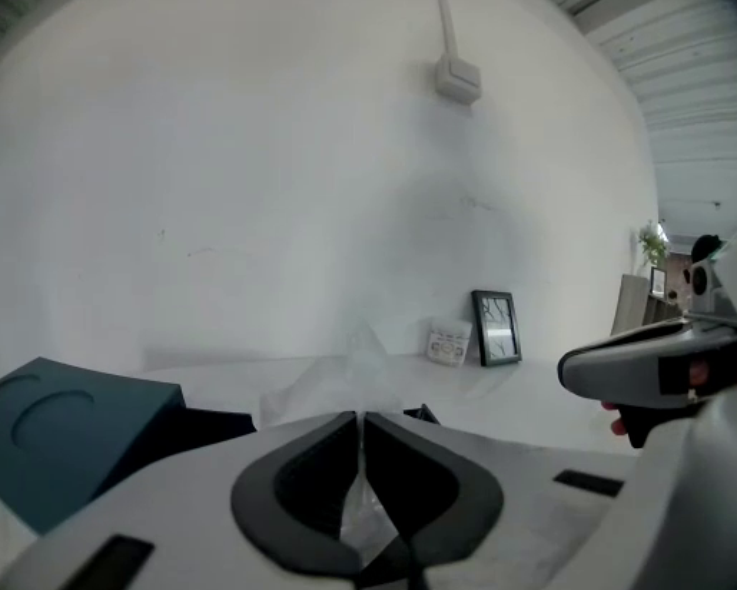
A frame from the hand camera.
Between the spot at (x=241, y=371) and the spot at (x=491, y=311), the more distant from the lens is the spot at (x=491, y=311).
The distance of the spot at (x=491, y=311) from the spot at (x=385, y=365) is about 25.0 centimetres.
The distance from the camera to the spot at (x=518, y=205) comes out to 43.0 centimetres.
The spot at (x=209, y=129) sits 26.4 centimetres from the camera.
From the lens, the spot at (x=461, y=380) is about 32.8 centimetres away.
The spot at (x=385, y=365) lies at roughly 36.1 centimetres from the camera.
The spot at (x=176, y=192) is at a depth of 26.8 centimetres.
